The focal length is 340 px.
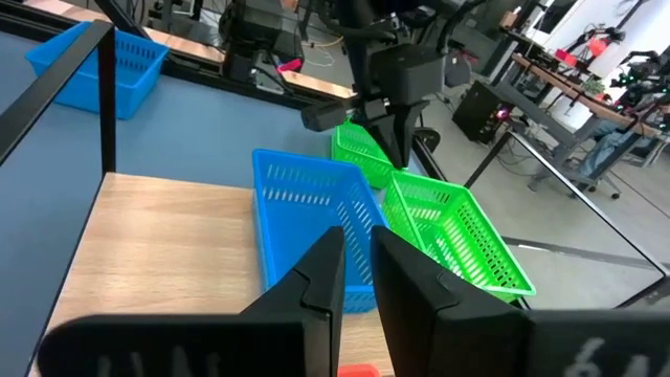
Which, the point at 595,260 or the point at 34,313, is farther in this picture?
the point at 595,260

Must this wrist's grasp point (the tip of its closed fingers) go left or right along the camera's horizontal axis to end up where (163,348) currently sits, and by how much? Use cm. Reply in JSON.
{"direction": "left", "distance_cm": 2.8}

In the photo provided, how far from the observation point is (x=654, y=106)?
9.455ft

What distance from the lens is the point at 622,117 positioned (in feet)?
9.263

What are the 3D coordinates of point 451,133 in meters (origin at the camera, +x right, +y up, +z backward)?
(1.362, 0.656, -3.906)

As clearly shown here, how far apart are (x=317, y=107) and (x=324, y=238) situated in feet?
0.833

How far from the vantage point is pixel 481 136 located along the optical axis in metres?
3.883

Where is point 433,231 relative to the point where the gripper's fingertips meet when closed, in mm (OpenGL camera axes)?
(116, -34, -318)

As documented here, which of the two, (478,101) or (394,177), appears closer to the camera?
(394,177)

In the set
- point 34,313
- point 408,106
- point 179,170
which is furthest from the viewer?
point 179,170

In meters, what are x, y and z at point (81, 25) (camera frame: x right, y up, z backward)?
(-0.418, 0.273, -0.556)

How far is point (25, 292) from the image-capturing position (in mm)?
250

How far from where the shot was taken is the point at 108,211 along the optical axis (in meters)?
0.283

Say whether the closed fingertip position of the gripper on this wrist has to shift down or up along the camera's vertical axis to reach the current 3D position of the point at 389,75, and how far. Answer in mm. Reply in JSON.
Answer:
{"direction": "up", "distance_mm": 120}

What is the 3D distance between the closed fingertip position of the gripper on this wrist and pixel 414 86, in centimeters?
22.1

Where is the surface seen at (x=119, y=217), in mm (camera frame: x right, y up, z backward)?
(-179, -22, -282)

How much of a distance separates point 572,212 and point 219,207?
3860mm

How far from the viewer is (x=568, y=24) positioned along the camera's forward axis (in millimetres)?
3623

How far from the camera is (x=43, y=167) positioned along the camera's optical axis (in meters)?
0.359

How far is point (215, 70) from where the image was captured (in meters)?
0.693

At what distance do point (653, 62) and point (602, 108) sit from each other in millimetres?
572

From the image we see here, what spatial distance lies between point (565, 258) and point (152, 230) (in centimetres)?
306.7

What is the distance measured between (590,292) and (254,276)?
2.848 metres

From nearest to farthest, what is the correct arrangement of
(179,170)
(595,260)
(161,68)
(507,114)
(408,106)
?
(408,106)
(179,170)
(161,68)
(595,260)
(507,114)

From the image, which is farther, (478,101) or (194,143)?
(478,101)

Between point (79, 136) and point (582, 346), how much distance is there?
52.5cm

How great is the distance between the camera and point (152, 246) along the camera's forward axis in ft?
0.896
